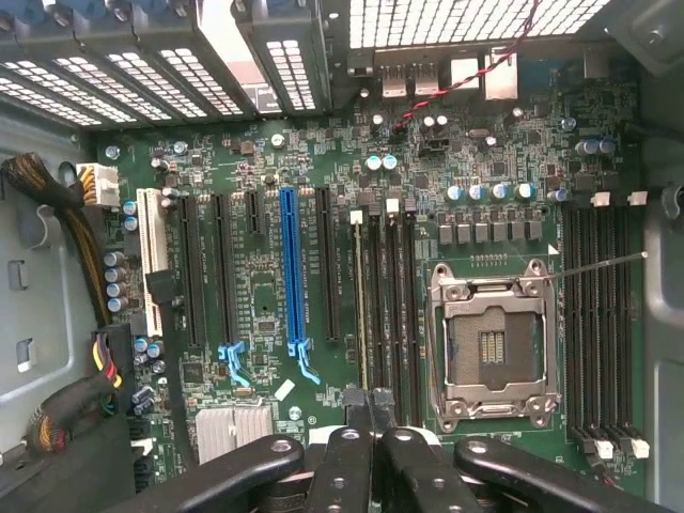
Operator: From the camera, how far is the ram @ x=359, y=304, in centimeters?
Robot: Somewhere near 25.2 cm.
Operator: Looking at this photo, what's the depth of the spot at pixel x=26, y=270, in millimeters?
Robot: Around 203 mm.
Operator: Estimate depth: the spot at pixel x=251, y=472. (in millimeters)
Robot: 89 mm from the camera.
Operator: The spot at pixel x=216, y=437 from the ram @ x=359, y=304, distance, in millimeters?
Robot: Around 118 mm, point to point.
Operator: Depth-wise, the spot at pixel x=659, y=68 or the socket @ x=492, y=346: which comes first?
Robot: The spot at pixel x=659, y=68, it seems.
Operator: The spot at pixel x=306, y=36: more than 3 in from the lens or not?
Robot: Yes
